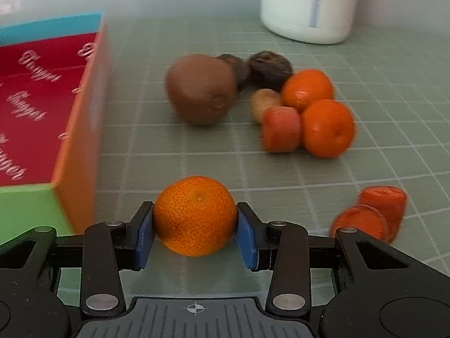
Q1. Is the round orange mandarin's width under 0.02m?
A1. Nope

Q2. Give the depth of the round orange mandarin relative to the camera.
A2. ~0.123m

